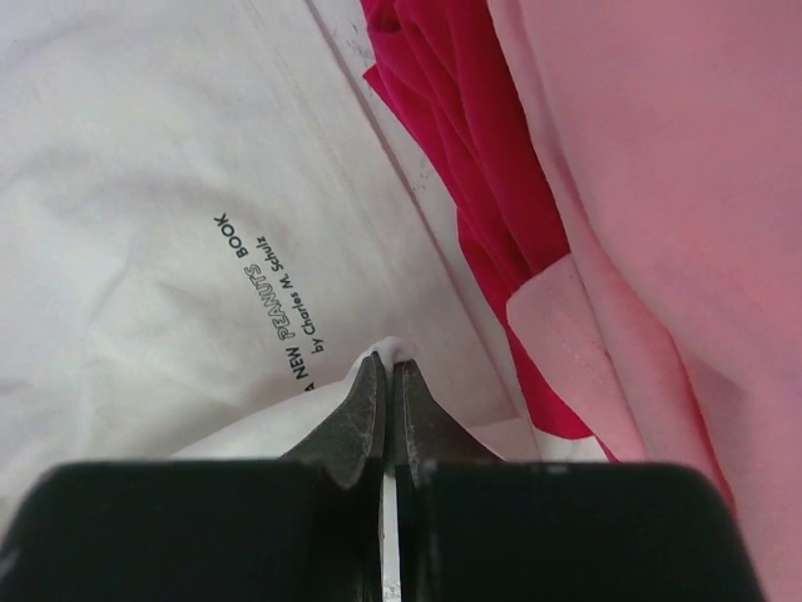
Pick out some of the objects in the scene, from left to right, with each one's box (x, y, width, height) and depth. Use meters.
1. red cloth: [362, 0, 228, 439]; 0.129 m
2. pink cloth: [490, 0, 312, 601]; 0.098 m

